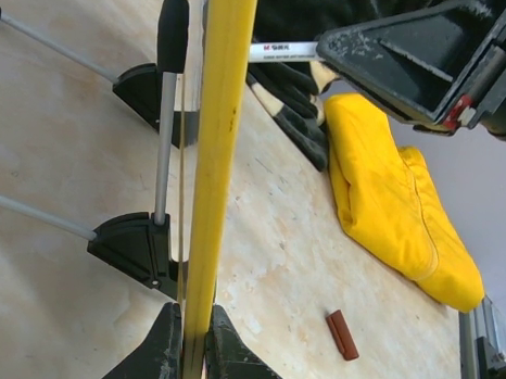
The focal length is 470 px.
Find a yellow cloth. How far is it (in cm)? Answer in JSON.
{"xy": [389, 206], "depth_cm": 55.5}
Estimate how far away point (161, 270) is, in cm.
24.5
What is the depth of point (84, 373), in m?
0.209
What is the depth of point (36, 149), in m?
0.261
